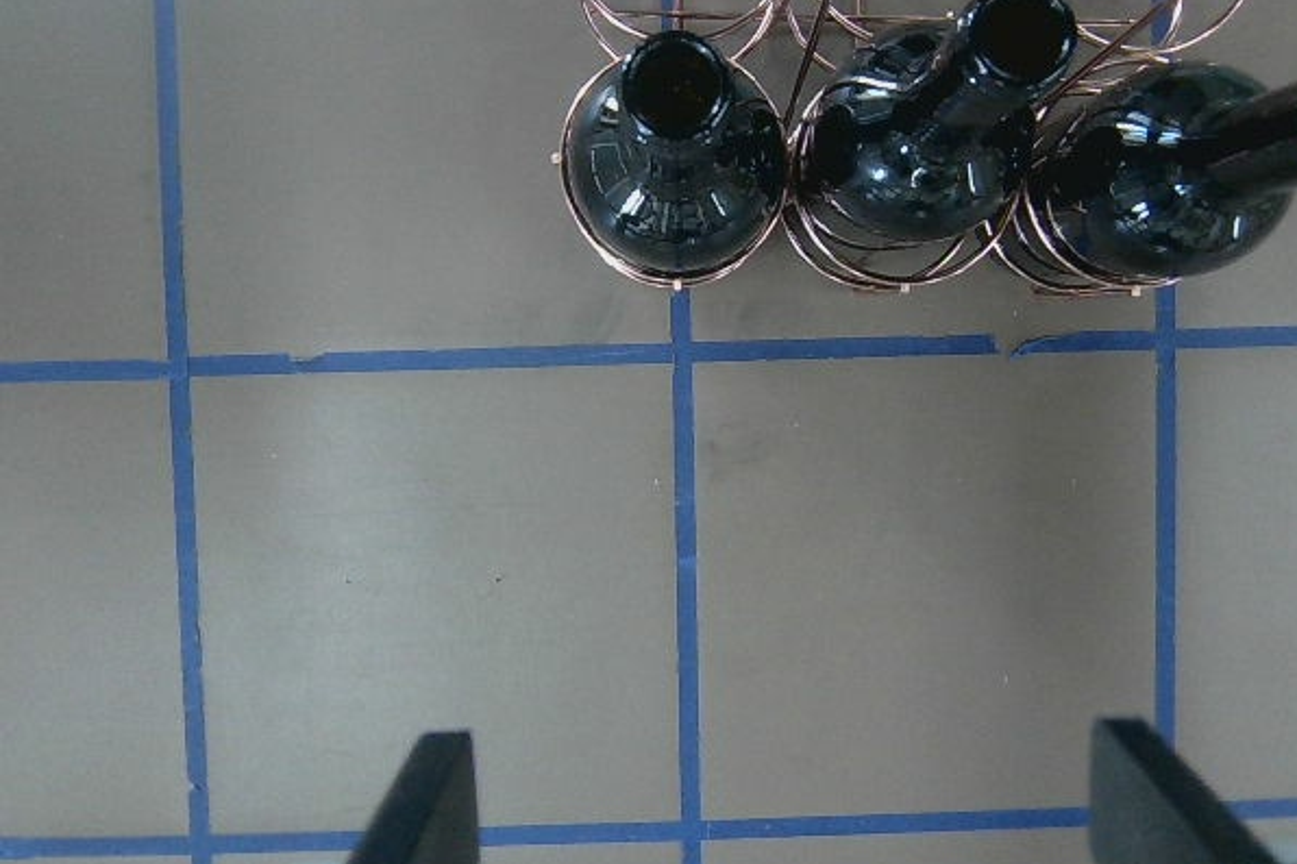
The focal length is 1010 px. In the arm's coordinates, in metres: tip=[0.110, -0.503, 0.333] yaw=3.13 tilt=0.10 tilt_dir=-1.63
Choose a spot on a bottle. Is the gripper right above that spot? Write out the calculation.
Bottle: pixel (675, 155)
Spot straight below the gripper: (726, 494)
Offset right in the picture: about -0.017 m
Offset up in the picture: about 0.113 m
Picture right, in the arm's axes = (cos(yaw), sin(yaw)) = (cos(3.13), sin(3.13)) = (-1.000, 0.012)
Picture up, in the arm's axes = (-sin(yaw), cos(yaw)) = (-0.012, -1.000)
Move = offset right * picture right + offset up * picture up = -0.017 * (-1.000, 0.012) + 0.113 * (-0.012, -1.000) = (0.016, -0.113) m
Goal = tip + move = (0.110, -0.503) + (0.016, -0.113) = (0.126, -0.616) m
Distance to move = sqrt(0.016^2 + (-0.113)^2) = 0.114 m
Lined up (within 0.02 m)? 0.114 >= 0.02, so no
